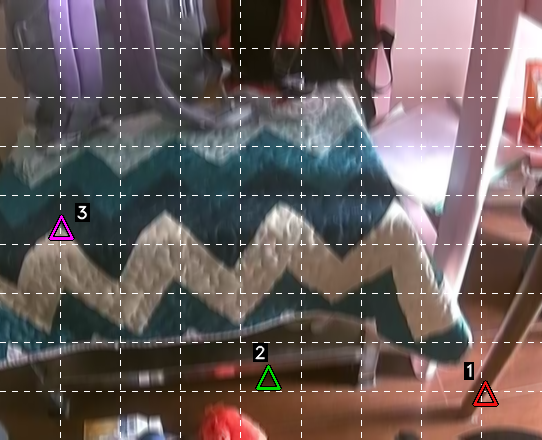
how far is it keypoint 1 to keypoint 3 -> 688 millimeters
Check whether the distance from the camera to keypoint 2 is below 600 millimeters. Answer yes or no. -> No
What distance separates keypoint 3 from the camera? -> 653 millimeters
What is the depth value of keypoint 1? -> 742 millimeters
